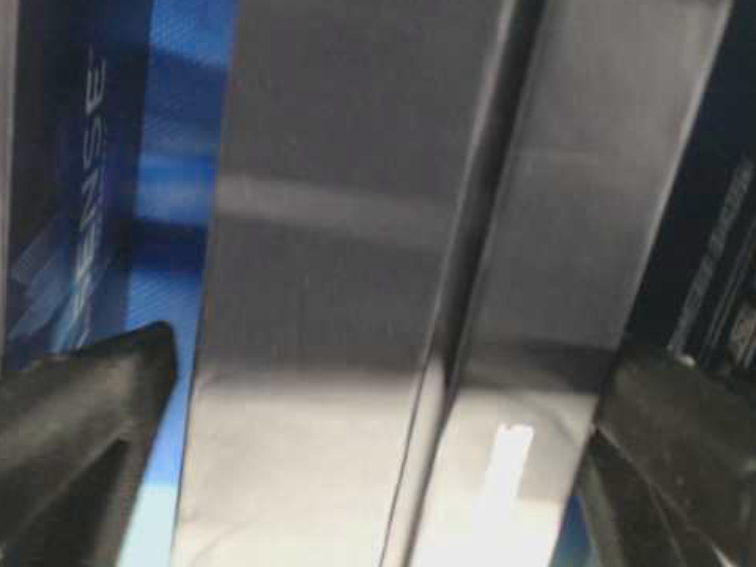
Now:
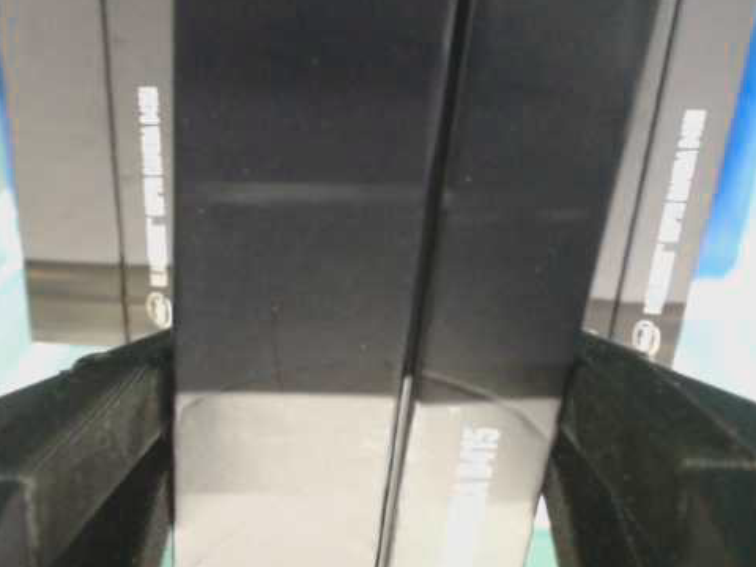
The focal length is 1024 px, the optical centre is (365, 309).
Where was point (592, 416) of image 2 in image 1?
on the gripper
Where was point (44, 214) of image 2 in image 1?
out of view
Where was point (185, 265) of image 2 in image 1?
moved
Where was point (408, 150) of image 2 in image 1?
moved
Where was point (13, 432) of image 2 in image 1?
on the gripper
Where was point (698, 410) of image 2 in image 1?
on the gripper
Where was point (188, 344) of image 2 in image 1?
moved
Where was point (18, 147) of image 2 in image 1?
out of view
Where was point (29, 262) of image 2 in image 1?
out of view
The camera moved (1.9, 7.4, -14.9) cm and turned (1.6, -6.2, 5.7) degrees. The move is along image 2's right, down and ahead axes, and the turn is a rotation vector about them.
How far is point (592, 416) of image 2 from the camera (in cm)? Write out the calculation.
Same point in image 1: it moves with the camera, so can't triangulate
Depth ≈ 12.4 cm
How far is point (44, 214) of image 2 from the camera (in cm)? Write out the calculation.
Same point in image 1: out of view, so can't triangulate
Depth ≈ 30.4 cm
